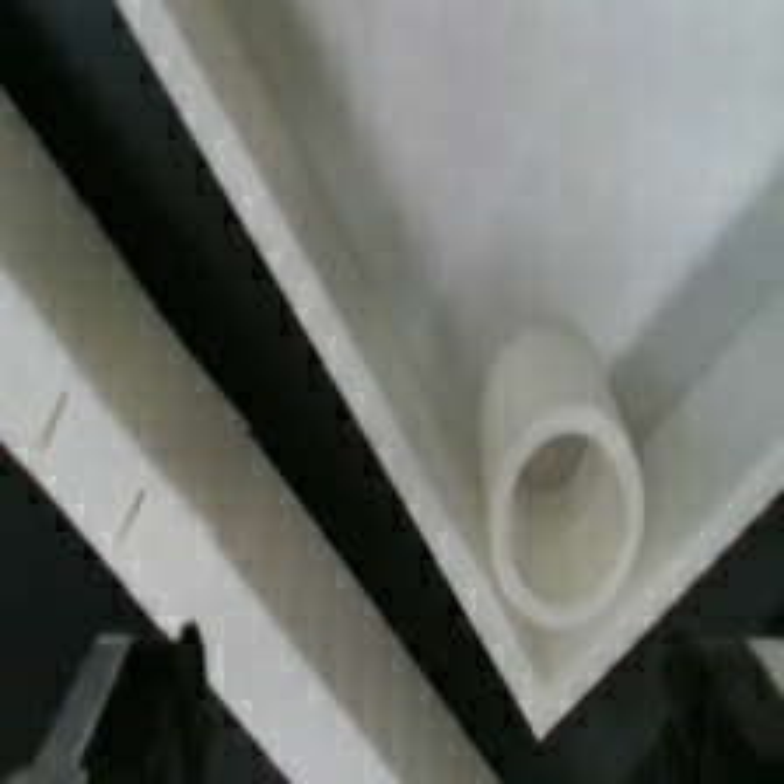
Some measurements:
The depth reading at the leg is 148 millimeters.
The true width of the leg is 34 millimeters.
